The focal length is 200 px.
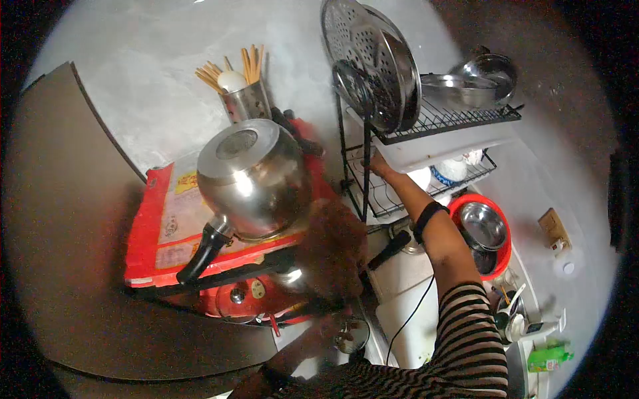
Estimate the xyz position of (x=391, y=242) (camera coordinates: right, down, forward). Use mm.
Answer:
(276, 147, 671)

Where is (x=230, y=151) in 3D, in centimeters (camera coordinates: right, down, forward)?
(-11.9, -7.1, 27.0)

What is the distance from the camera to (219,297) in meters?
0.559

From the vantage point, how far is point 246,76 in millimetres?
374

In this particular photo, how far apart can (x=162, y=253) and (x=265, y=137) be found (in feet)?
1.027

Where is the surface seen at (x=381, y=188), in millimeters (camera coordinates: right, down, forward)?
(187, -33, 540)

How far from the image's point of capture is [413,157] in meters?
0.343

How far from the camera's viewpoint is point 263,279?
0.628 m

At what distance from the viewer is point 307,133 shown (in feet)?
1.878

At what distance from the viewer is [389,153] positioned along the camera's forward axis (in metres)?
0.341

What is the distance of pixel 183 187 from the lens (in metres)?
0.429

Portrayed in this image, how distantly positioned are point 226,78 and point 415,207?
489mm

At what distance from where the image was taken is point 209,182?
263mm

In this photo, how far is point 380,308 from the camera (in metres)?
0.552
